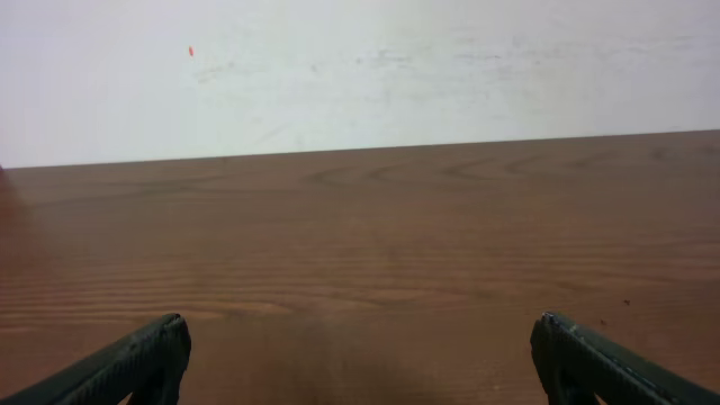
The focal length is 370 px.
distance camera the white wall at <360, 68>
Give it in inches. about 21.3 inches
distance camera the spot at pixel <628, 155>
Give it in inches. about 22.0 inches
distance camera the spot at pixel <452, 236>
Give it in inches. about 15.8 inches
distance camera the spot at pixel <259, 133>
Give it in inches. about 22.9 inches
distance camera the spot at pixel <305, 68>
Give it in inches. about 21.1 inches
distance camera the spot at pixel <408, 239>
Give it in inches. about 15.7 inches
